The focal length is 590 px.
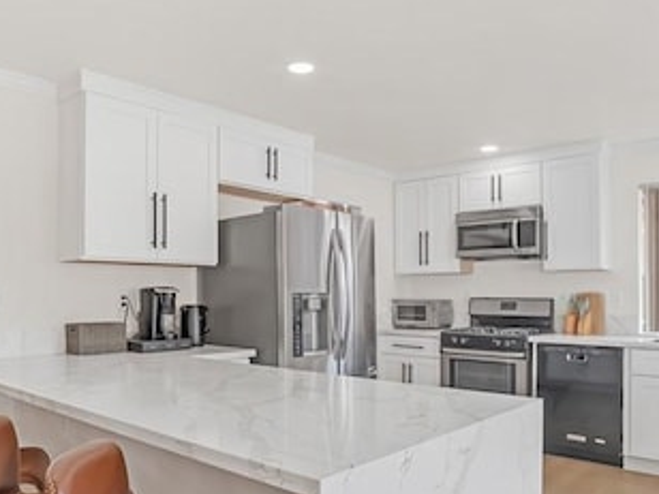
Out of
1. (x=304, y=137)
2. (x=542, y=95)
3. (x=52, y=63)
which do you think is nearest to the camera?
(x=52, y=63)

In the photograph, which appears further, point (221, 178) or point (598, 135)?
point (598, 135)

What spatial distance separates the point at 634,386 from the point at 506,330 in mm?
1102

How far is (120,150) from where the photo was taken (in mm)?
3267

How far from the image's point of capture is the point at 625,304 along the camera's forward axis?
4704mm

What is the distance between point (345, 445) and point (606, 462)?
3651mm

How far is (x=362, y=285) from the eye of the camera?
416 centimetres

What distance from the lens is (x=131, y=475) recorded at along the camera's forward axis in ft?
6.72

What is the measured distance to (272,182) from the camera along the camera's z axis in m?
4.15

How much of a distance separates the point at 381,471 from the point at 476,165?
444 cm

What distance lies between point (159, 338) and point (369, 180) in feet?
9.04

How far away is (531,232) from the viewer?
4874 mm

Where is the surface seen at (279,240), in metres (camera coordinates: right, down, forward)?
(-0.31, -0.02, 3.52)

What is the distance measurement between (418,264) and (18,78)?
143 inches

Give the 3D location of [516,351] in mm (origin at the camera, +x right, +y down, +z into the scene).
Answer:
(1395, 814, 4537)

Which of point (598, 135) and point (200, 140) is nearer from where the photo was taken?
point (200, 140)

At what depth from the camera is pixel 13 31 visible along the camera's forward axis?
8.60ft

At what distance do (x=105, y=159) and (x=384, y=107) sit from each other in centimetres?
172

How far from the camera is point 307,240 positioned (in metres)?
3.65

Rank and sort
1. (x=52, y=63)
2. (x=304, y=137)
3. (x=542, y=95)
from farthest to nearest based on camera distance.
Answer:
(x=304, y=137), (x=542, y=95), (x=52, y=63)

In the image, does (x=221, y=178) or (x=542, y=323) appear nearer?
(x=221, y=178)

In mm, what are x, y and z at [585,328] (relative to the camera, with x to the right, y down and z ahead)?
(1953, 653, 4699)

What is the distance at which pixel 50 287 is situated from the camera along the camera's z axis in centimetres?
319
